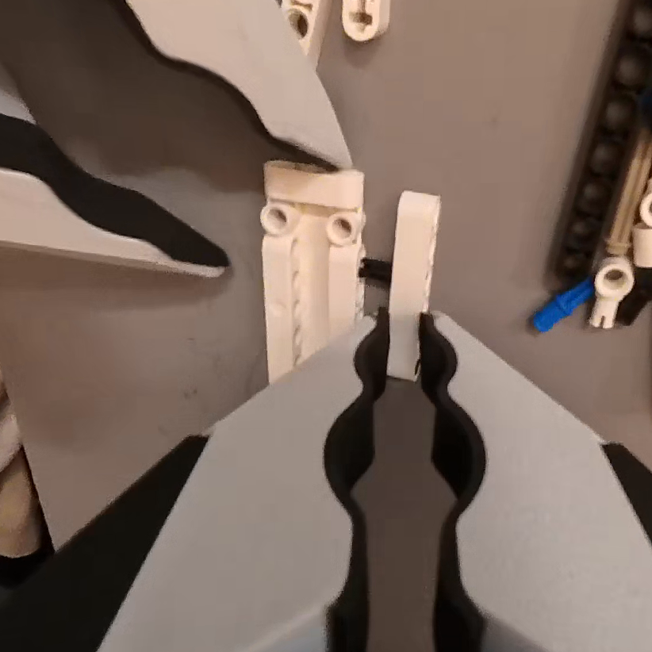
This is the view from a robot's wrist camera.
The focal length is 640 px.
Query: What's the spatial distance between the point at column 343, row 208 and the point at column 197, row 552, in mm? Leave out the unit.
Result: 93
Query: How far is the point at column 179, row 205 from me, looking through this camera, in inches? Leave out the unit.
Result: 6.8
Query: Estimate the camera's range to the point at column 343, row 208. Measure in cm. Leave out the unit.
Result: 15.0
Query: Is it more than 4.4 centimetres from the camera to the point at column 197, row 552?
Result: yes
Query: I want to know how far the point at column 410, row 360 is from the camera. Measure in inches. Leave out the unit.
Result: 6.2
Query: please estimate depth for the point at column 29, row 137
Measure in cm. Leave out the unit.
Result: 12.9
